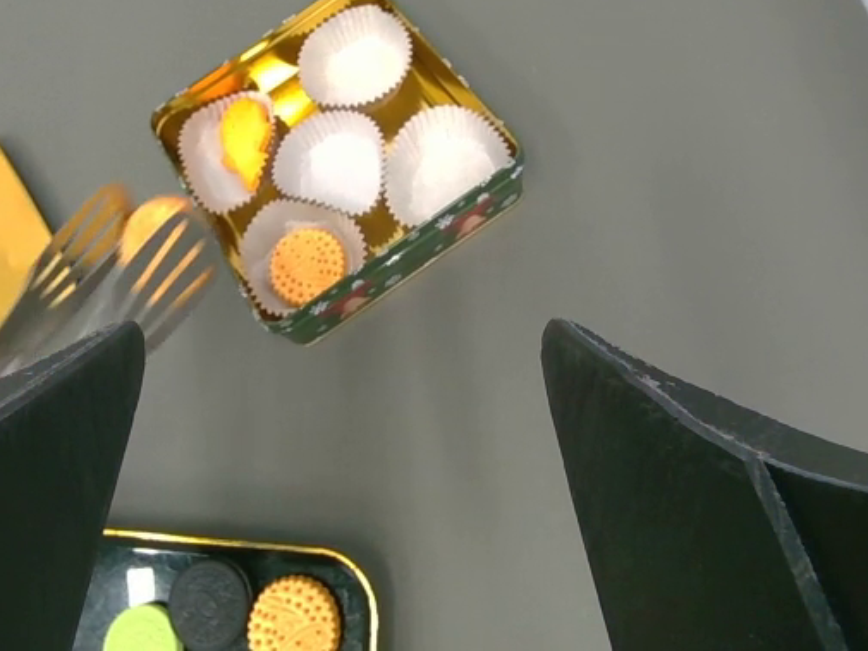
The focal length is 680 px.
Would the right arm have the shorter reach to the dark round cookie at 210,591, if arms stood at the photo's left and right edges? no
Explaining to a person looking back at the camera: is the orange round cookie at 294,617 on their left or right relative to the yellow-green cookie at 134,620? left
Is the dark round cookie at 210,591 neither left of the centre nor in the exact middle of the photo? no
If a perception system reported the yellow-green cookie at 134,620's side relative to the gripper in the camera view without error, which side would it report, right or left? left
